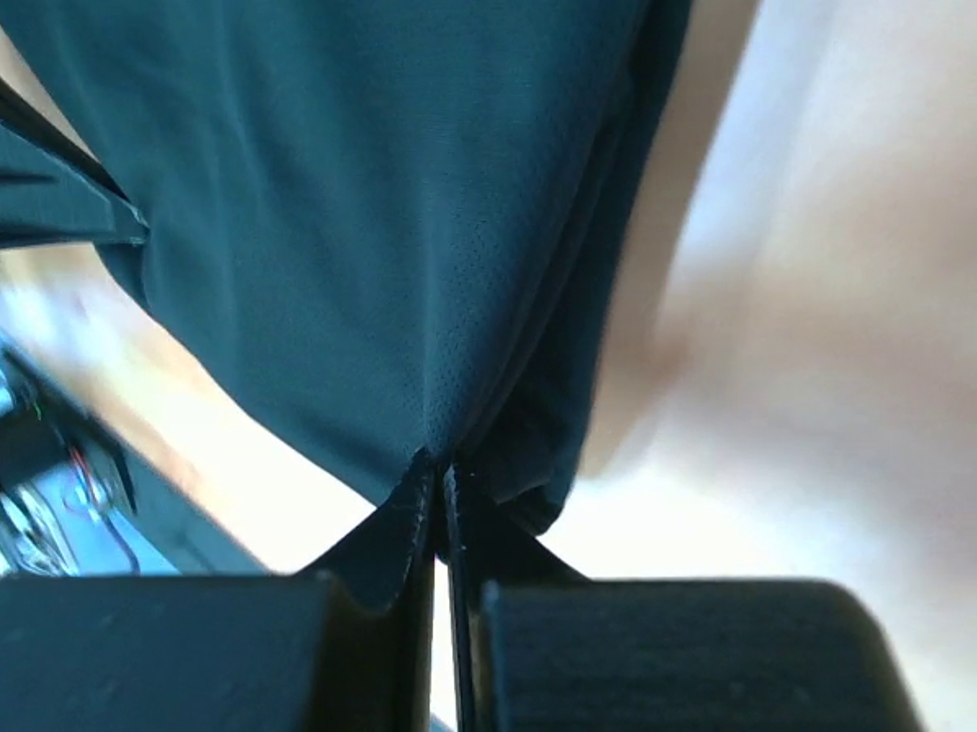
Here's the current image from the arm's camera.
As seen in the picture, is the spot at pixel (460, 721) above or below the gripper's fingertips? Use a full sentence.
The spot at pixel (460, 721) appears below the gripper's fingertips in the picture.
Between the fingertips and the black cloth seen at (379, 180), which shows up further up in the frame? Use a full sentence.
In the frame, the black cloth seen at (379, 180) appears further up.
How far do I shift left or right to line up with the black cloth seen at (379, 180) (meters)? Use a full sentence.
To be in line with the black cloth seen at (379, 180), the fingertips should slide 0.016 m to the left.
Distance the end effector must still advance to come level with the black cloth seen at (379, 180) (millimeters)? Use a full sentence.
The forward offset of the black cloth seen at (379, 180) from the gripper's fingertips along the gripper's axis is 64 mm.
